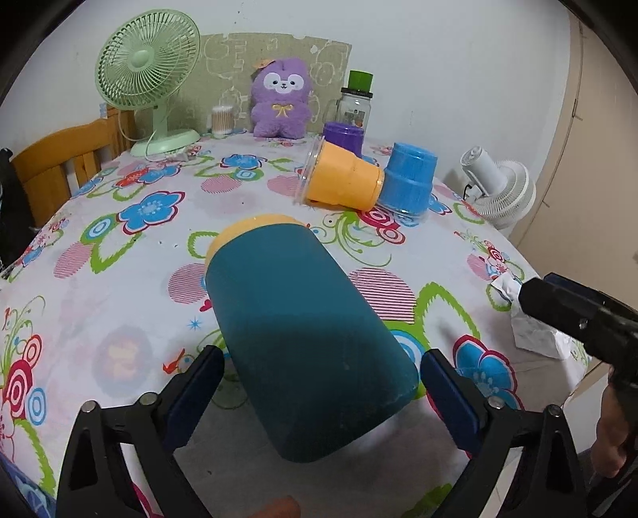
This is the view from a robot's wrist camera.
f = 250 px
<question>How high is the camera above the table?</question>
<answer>4.9 inches</answer>
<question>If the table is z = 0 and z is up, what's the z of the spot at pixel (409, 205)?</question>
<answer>0.8 inches</answer>
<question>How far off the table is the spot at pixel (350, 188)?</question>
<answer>1.3 inches</answer>
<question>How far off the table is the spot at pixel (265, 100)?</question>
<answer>3.5 inches</answer>
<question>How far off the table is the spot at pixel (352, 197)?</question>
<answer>0.8 inches</answer>
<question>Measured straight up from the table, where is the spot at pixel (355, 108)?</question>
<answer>3.7 inches</answer>
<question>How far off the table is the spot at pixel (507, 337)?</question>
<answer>0.0 inches</answer>
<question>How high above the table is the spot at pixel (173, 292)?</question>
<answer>0.0 inches</answer>
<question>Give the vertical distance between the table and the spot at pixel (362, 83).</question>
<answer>6.3 inches</answer>
